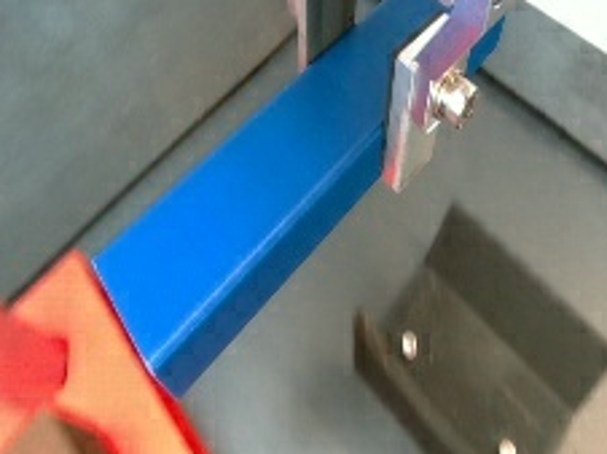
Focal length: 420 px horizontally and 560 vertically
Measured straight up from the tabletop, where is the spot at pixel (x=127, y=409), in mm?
Its height is 50 millimeters.
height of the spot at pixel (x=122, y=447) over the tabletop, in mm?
Its height is 50 millimeters.
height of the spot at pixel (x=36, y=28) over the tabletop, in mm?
Its height is 87 millimeters.
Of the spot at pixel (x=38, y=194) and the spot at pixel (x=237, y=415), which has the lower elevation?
It's the spot at pixel (x=237, y=415).
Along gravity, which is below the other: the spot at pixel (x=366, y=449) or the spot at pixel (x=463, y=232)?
The spot at pixel (x=366, y=449) is lower.
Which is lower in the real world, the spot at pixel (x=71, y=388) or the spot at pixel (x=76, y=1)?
The spot at pixel (x=71, y=388) is lower.
